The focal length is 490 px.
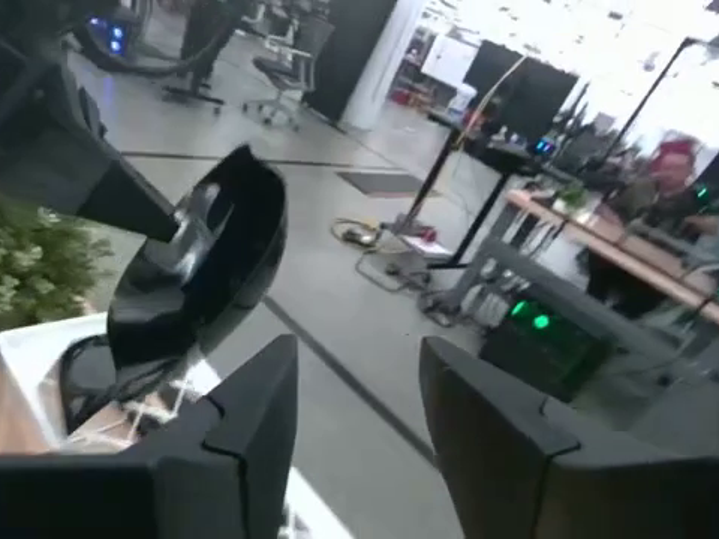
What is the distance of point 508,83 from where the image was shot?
3.009 meters

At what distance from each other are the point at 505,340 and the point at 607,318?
0.496 m

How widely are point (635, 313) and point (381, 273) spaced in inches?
56.60

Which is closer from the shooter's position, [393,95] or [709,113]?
[709,113]

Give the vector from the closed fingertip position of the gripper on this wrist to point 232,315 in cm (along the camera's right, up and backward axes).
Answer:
(-4.9, 0.1, -7.4)

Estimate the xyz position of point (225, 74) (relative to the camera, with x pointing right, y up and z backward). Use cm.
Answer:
(-146.3, 212.9, -517.1)

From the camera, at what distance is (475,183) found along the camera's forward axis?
11.555ft

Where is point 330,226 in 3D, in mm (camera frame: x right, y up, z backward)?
(-220, 311, -3547)

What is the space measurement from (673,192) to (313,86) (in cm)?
350.1

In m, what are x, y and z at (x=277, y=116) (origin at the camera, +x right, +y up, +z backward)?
(-0.912, 1.701, -5.328)

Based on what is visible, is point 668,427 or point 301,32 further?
point 301,32

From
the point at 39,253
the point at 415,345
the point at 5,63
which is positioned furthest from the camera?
the point at 415,345

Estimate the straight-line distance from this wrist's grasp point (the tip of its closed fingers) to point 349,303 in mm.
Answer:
2635

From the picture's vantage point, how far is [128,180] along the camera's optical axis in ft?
0.627

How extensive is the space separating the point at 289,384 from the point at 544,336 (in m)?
2.692

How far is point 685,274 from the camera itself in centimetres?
246.4

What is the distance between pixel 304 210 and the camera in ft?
11.811

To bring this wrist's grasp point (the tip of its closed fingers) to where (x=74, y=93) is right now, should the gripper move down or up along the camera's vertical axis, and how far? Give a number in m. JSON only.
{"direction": "up", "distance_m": 0.089}

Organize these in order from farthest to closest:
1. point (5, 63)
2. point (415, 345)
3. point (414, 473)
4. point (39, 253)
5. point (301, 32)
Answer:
point (301, 32)
point (415, 345)
point (414, 473)
point (39, 253)
point (5, 63)

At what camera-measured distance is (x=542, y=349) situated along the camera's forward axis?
2588mm

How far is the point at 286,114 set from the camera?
545.1cm

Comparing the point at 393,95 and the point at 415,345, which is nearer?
the point at 415,345

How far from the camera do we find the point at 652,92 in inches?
145.82

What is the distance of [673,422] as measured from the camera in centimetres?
290.2

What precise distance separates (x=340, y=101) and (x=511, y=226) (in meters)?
2.810

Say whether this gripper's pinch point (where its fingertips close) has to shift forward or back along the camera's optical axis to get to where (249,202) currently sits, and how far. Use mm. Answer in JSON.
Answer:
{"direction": "forward", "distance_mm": 79}

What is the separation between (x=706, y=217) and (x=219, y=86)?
4.387 m
